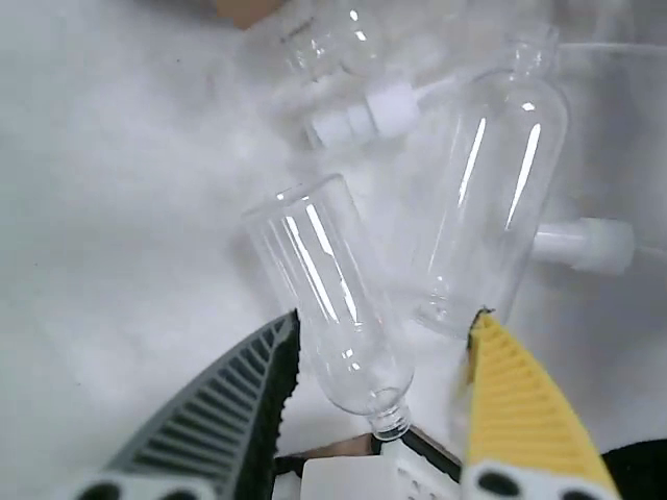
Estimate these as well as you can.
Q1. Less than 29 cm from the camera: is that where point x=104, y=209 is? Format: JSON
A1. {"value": true}

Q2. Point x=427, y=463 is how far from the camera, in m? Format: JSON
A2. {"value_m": 0.225}

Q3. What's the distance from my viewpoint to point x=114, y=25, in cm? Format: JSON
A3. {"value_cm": 18.5}

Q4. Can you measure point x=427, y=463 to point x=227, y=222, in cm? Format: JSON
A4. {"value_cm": 14.7}

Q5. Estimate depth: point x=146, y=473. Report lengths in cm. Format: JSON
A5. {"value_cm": 7.7}

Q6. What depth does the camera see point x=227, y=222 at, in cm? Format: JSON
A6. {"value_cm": 20.3}

